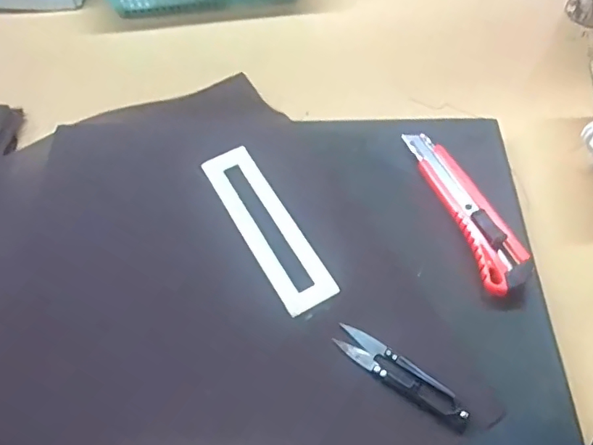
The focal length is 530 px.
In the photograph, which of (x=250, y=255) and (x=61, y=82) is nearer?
(x=250, y=255)

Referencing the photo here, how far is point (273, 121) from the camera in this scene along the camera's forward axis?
0.486 meters

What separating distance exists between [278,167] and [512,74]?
0.303 m

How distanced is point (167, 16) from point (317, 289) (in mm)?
392

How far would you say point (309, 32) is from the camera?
571 millimetres

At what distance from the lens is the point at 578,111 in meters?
0.525

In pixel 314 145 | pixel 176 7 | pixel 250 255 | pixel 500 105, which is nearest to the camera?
pixel 250 255

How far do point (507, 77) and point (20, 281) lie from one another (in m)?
0.530

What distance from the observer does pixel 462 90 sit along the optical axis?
532 mm

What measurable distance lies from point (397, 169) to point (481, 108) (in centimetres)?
14.0

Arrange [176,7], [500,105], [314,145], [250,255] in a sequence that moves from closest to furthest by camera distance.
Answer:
[250,255] → [314,145] → [500,105] → [176,7]

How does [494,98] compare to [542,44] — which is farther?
[542,44]

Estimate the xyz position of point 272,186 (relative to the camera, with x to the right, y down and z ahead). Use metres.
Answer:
(-0.020, -0.030, 0.440)

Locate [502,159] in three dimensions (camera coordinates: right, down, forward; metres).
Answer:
(0.174, -0.054, 0.446)

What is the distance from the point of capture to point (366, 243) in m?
0.414

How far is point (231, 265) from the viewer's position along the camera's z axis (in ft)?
1.345

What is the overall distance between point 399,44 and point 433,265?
302 mm

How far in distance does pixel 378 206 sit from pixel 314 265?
74mm

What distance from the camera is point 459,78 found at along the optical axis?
21.56 inches

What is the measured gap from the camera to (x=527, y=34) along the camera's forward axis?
608mm

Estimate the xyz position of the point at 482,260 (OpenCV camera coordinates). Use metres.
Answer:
(0.137, 0.028, 0.386)

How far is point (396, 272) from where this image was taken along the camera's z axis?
400mm
